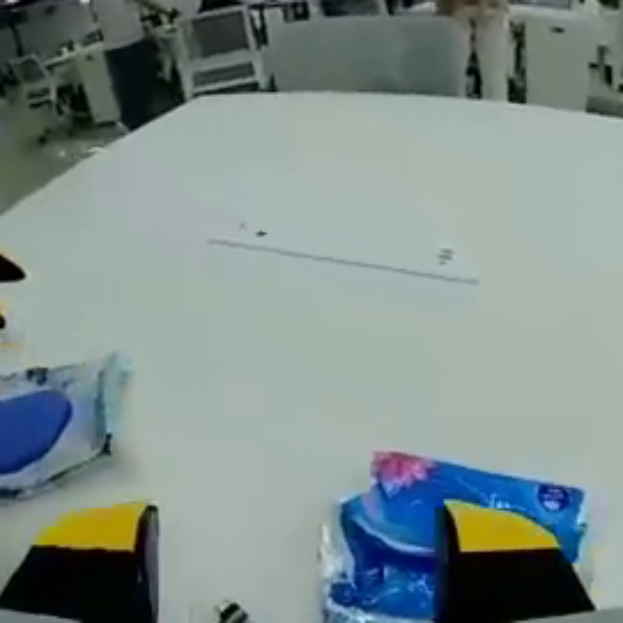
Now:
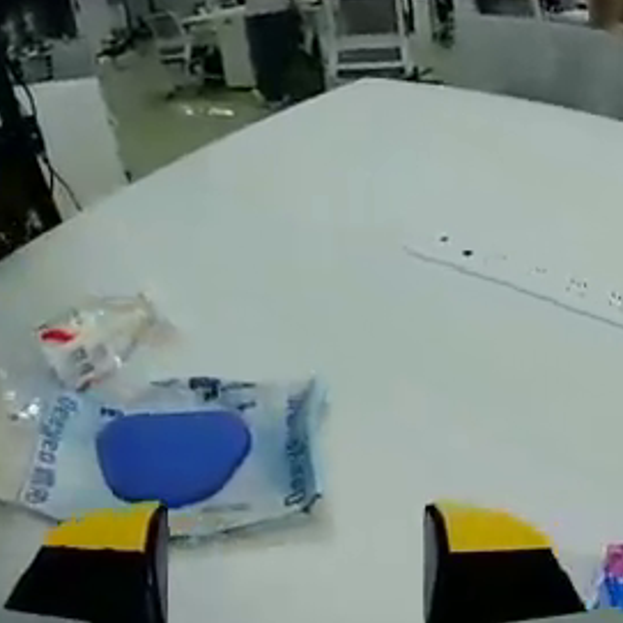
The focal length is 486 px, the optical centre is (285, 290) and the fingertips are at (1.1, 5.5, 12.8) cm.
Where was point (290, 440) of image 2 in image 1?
[96, 402]
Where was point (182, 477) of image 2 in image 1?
[21, 445]
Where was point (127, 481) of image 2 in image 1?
out of view
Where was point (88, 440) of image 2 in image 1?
out of view
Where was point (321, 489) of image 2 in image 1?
[111, 431]
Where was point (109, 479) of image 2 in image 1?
out of view
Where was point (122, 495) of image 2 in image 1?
out of view
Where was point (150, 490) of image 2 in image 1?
[0, 461]
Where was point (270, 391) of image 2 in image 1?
[86, 369]
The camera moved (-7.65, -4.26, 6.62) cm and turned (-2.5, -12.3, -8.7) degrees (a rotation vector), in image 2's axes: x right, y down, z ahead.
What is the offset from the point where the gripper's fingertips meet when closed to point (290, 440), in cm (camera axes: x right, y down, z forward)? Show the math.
Same point in image 1: (96, 402)
Lens distortion: too large to triangulate
Depth by eye ≈ 29.2 cm
Right of the camera ≈ 0.3 cm
Down from the camera ≈ 9.3 cm
From the fingertips = (right, down, depth) - fingertips = (0.3, 9.3, 29.2) - (1.1, 5.5, 12.8) = (-0.8, 3.8, 16.4) cm
Between the fingers? no
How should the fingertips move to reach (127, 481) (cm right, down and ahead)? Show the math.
Same point in image 1: out of view, so can't triangulate
Depth by eye ≈ 28.3 cm
Right of the camera ≈ -10.2 cm
Down from the camera ≈ 12.3 cm
From the fingertips = (right, down, depth) - fingertips = (-10.2, 12.3, 28.3) - (1.1, 5.5, 12.8) = (-11.3, 6.8, 15.5) cm
Between the fingers? no
